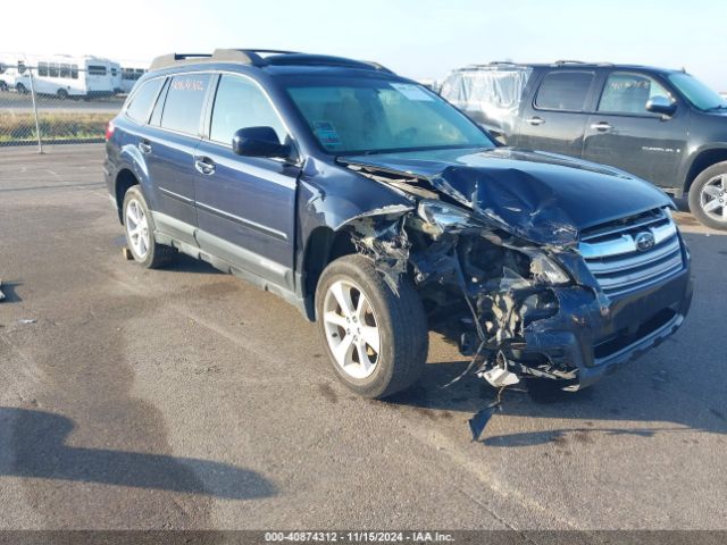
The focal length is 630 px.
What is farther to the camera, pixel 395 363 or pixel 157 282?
pixel 157 282

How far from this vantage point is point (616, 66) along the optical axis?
8336mm

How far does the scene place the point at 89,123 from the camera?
23.5 meters

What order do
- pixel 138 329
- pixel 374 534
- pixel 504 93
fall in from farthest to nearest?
pixel 504 93, pixel 138 329, pixel 374 534

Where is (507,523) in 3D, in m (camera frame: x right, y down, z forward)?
(0.60, 1.05, 2.65)

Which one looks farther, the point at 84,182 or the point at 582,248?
the point at 84,182

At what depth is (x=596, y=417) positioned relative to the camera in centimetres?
348

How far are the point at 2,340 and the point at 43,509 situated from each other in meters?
2.16

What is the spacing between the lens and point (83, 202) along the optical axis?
9.48 metres

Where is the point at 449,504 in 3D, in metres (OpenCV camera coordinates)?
(0.37, 1.01, 2.76)

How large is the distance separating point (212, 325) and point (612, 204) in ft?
9.62

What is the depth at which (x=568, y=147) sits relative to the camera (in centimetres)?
862

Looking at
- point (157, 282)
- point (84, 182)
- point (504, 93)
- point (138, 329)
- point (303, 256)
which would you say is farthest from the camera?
point (84, 182)

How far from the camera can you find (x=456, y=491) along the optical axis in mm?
2850

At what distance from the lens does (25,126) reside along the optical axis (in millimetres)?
21406

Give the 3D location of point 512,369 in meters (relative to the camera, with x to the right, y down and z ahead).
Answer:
(0.74, 0.48, 3.13)

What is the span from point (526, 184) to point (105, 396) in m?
2.66

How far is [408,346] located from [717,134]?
6.21 m

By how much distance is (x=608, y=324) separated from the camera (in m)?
3.10

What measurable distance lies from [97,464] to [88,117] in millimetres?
25535

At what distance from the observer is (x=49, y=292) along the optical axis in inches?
214

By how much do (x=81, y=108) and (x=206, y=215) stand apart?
3168cm

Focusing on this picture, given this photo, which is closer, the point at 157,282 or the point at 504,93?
the point at 157,282
